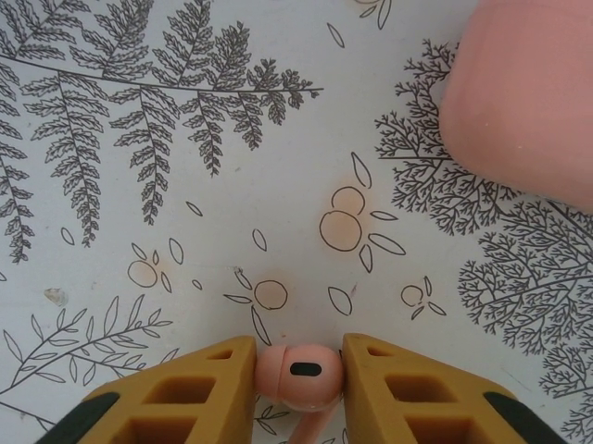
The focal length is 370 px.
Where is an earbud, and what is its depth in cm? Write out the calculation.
Pixel: (298, 372)
Edge pixels: (261, 394), (339, 394)
Span in pixels = 339 - 261 = 78 px
Physical span ≈ 1.8 cm
Distance = focal length * physical span / span in pixels = 370 * 1.8 / 78 = 8.5 cm
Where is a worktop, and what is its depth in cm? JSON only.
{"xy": [232, 185], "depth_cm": 9.2}
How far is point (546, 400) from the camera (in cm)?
9.3
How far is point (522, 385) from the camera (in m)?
0.093
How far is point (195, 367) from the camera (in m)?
0.074
